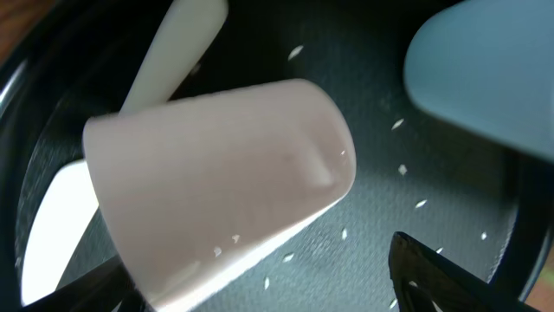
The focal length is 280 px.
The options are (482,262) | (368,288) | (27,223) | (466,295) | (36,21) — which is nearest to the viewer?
(466,295)

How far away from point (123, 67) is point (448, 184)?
0.208m

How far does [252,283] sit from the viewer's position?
17.4 cm

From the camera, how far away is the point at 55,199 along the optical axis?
132 millimetres

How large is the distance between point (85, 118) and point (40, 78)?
23 millimetres

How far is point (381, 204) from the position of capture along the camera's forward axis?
182 mm

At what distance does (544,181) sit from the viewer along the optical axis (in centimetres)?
19.6

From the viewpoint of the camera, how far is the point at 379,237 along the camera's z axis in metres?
0.189

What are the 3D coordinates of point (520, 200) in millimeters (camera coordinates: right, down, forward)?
(185, 34, 209)

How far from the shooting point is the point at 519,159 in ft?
0.655

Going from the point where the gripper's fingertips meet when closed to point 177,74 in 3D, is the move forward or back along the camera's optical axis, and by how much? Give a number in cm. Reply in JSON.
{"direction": "forward", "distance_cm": 3.5}

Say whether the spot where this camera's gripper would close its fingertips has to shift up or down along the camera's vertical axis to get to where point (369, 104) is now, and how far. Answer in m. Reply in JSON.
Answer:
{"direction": "up", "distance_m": 0.064}

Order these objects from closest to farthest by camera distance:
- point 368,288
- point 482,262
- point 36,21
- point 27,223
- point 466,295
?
point 466,295, point 36,21, point 27,223, point 368,288, point 482,262

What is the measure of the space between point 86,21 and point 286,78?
0.091m

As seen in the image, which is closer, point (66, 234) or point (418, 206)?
point (66, 234)

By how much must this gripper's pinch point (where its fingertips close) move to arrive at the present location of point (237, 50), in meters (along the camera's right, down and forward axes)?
(-0.018, -0.085, 0.040)

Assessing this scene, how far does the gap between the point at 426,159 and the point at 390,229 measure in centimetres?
5.2

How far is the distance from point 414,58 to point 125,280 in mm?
161

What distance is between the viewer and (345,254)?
0.187 metres

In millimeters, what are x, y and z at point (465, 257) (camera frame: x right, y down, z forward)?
(149, 80, 217)

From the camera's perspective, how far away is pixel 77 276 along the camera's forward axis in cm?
14.5

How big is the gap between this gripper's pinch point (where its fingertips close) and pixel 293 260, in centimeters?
8.9

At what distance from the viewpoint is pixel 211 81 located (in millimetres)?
136

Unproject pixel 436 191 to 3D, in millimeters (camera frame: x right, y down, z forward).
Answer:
(111, 25, 191)

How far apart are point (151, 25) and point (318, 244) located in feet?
0.497

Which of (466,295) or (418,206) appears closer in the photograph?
(466,295)

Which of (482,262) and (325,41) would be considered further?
(482,262)
